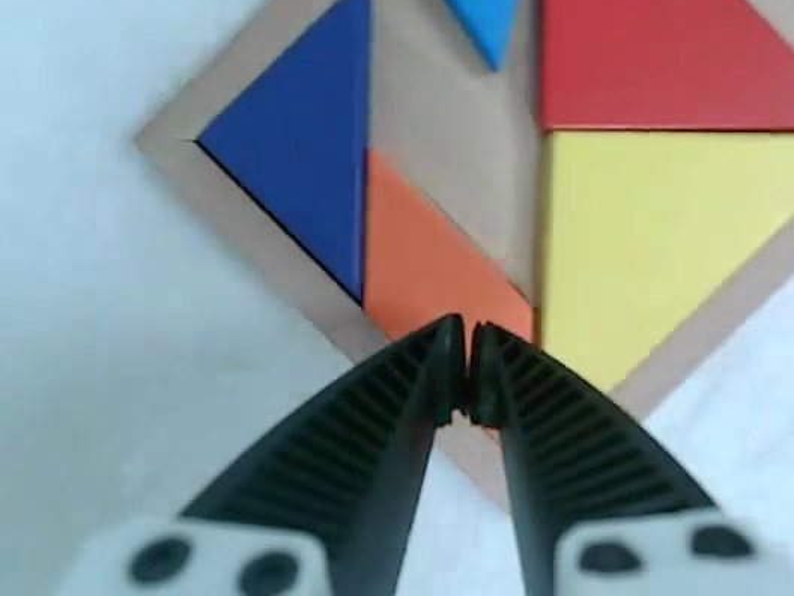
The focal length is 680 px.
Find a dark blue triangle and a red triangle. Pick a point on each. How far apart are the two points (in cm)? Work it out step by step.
Dark blue triangle: pixel (289, 140), depth ≈ 14.5 cm
Red triangle: pixel (653, 45), depth ≈ 14.5 cm
Difference across the image ≈ 8.0 cm
Depth difference = 14.5 − 14.5 = 0.0 cm
Distance = √(difference across the image² + depth difference²) = √(8.0² + 0.0²) = 8.0 cm
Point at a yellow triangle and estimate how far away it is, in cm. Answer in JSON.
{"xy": [656, 215], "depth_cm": 14.6}
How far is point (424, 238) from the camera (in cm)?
14.4
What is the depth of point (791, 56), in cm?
14.7
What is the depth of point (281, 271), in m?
0.147
